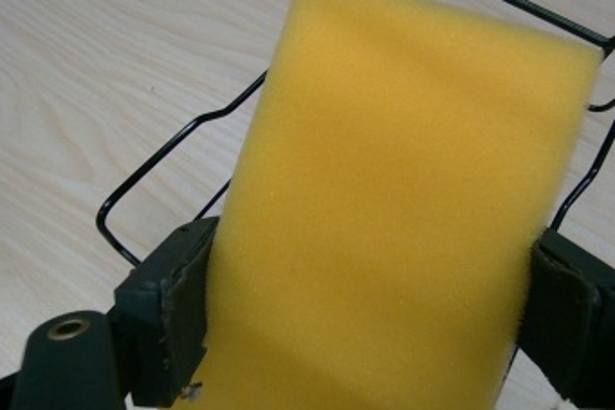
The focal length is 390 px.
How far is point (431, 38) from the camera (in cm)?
7.8
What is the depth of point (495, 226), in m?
0.080
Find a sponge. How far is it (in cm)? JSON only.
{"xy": [403, 158], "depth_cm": 8.0}
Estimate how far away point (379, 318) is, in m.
0.082
